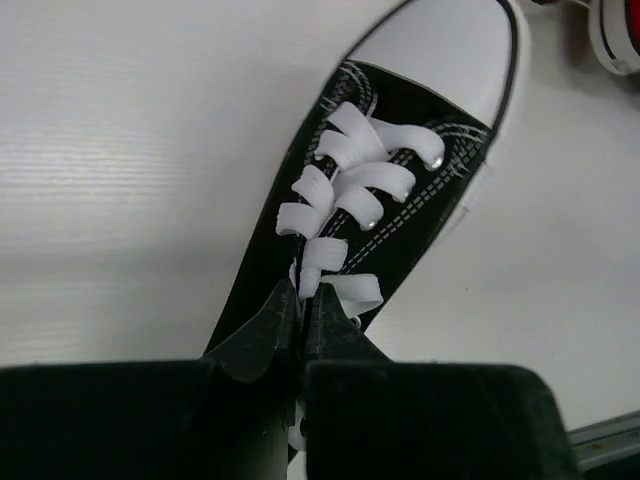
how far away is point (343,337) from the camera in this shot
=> 8.9 centimeters.
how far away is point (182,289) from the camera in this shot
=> 22.4 centimeters.
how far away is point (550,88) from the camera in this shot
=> 32.7 centimeters.
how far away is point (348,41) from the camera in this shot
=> 25.2 centimeters.
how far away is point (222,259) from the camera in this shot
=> 23.1 centimeters.
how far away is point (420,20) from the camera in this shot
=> 15.7 centimeters.
